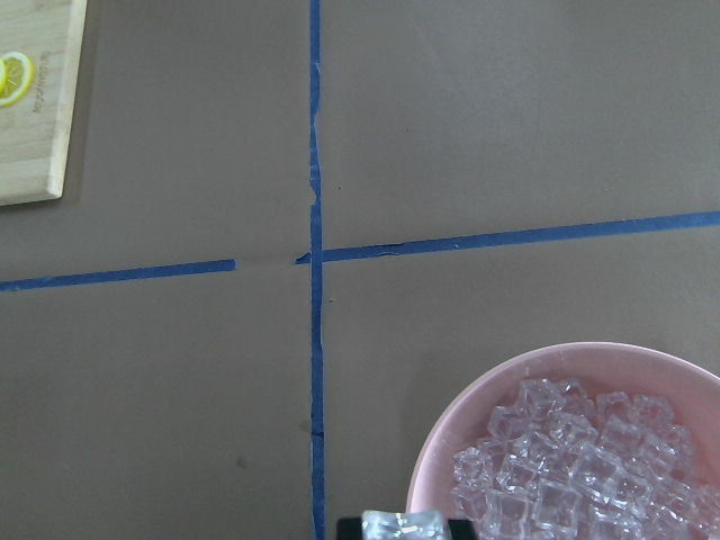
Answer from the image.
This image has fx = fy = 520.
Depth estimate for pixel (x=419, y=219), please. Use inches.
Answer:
16.5 inches.
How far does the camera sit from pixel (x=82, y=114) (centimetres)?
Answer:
52.3 centimetres.
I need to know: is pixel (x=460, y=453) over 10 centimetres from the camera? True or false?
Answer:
true
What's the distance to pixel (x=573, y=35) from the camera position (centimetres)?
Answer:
42.3 centimetres, roughly.
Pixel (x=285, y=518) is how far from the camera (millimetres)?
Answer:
388 millimetres or so.
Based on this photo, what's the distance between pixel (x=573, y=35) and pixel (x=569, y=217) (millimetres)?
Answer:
Just about 156 millimetres.
